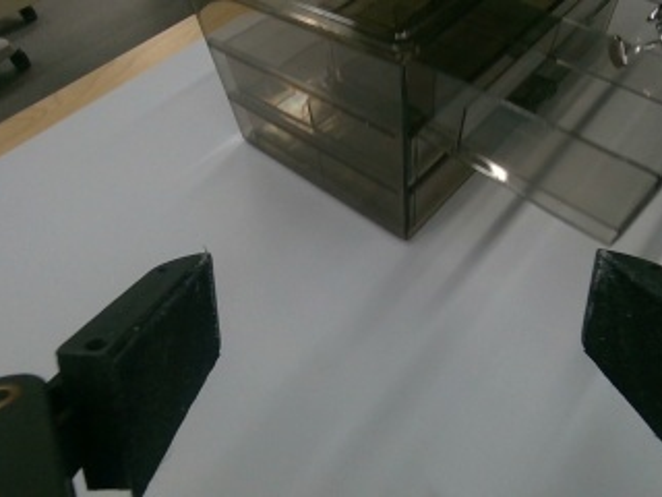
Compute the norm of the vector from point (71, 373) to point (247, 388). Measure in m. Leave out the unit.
0.162
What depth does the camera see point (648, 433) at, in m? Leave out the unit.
0.232
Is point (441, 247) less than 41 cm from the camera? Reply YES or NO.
YES
